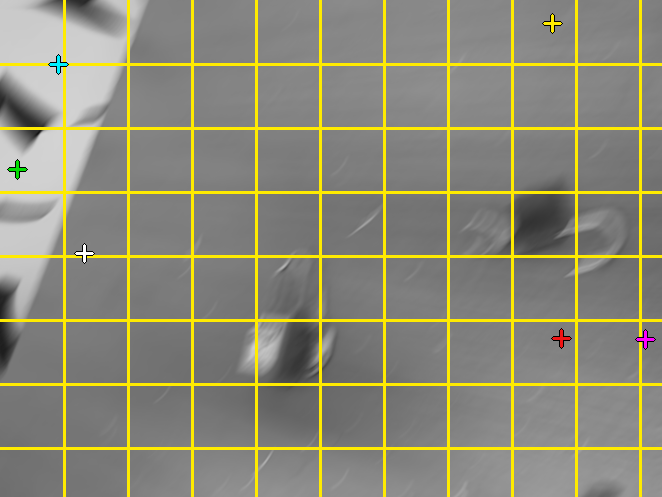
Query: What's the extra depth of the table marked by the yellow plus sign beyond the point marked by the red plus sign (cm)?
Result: By about 8 cm.
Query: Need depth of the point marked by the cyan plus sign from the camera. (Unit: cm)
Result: Its depth is about 77 cm.
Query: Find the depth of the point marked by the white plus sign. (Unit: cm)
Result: The depth is 66 cm.
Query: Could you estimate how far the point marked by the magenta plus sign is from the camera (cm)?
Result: Around 26 cm.
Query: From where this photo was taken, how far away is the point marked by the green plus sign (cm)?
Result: Roughly 75 cm from the viewpoint.
